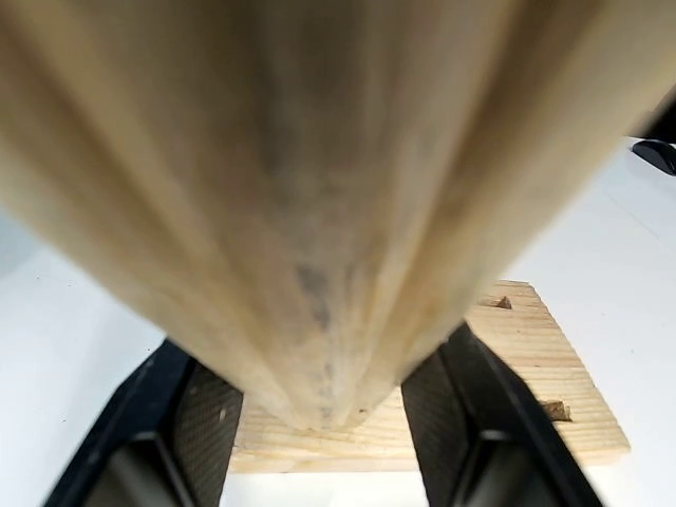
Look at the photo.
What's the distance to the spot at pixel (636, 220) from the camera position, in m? 0.343 m
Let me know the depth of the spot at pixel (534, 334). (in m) 0.169 m
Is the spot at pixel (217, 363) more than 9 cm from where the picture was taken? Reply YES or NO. NO
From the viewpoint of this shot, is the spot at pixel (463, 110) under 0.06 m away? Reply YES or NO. YES
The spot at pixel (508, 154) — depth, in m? 0.044 m
